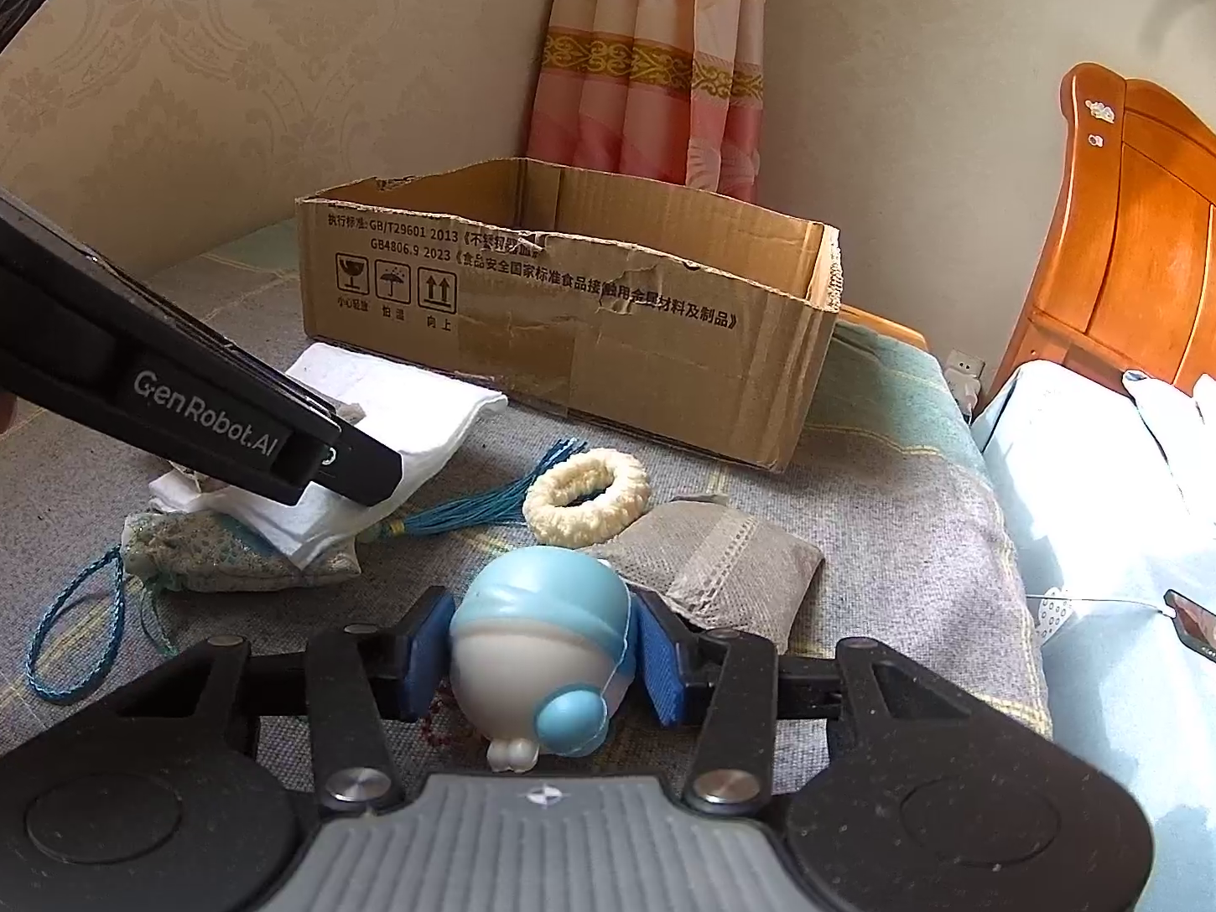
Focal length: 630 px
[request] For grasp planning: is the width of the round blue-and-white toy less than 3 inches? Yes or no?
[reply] Yes.
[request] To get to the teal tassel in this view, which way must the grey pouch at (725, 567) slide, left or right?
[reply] Left.
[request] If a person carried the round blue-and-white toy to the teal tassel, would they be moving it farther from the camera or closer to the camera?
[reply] Farther.
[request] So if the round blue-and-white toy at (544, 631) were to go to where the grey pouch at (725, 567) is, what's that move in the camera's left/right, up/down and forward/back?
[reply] Right: 1.9 inches, up: 0.2 inches, forward: 1.5 inches.
